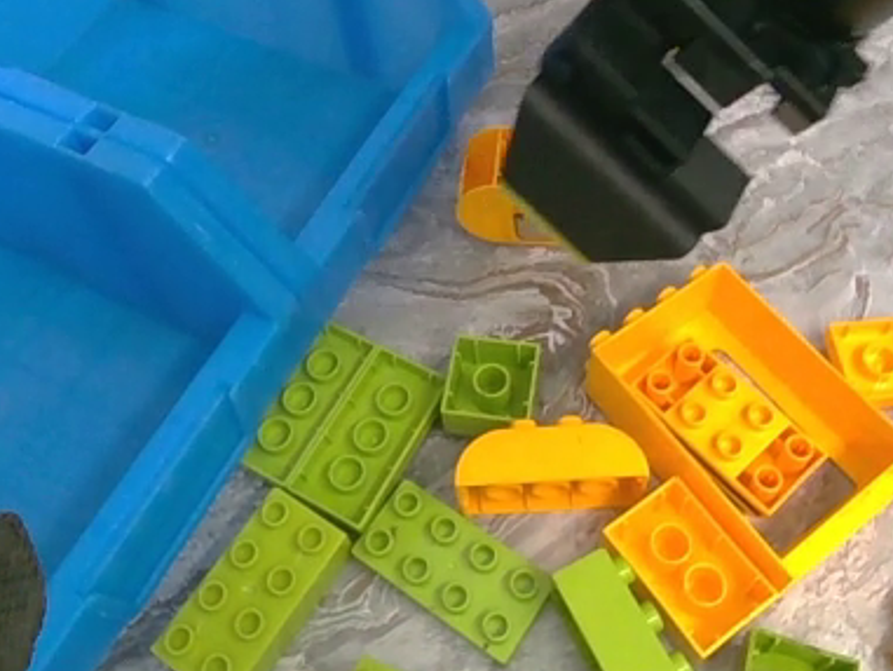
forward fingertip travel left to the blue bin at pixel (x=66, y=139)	20.7 centimeters
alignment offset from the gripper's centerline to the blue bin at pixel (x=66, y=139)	Left 13.0 centimeters, down 2.8 centimeters
